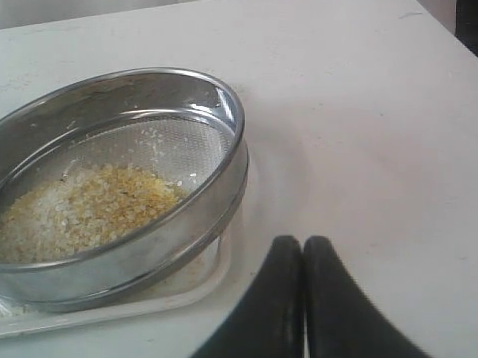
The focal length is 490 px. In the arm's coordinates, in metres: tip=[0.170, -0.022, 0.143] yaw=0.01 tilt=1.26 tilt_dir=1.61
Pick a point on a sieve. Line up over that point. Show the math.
Sieve: at (125, 269)
Spot straight below the gripper: below the image
Offset right in the image ≈ -0.104 m
Offset up in the image ≈ 0.103 m
Image right, in the arm's axes = (cos(yaw), sin(yaw)) = (cos(0.01), sin(0.01)) = (1.000, 0.010)
Image up, in the arm's axes = (-sin(yaw), cos(yaw)) = (-0.010, 1.000)
Move = offset right * image right + offset up * image up = -0.104 * (1.000, 0.010) + 0.103 * (-0.010, 1.000) = (-0.105, 0.102) m
Target = tip + move = (0.170, -0.022) + (-0.105, 0.102) = (0.065, 0.080) m
Length of the move = sqrt((-0.105)^2 + 0.102^2) = 0.146 m
Lined up to begin with (within 0.02 m)? 0.146 >= 0.02, so no
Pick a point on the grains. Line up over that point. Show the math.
Grains: at (75, 209)
Spot straight below the gripper: below the image
Offset right in the image ≈ -0.166 m
Offset up in the image ≈ 0.178 m
Image right, in the arm's axes = (cos(yaw), sin(yaw)) = (cos(0.01), sin(0.01)) = (1.000, 0.010)
Image up, in the arm's axes = (-sin(yaw), cos(yaw)) = (-0.010, 1.000)
Move = offset right * image right + offset up * image up = -0.166 * (1.000, 0.010) + 0.178 * (-0.010, 1.000) = (-0.168, 0.176) m
Target = tip + move = (0.170, -0.022) + (-0.168, 0.176) = (0.002, 0.154) m
Length of the move = sqrt((-0.168)^2 + 0.176^2) = 0.243 m
Lined up to begin with (within 0.02 m)? 0.243 >= 0.02, so no
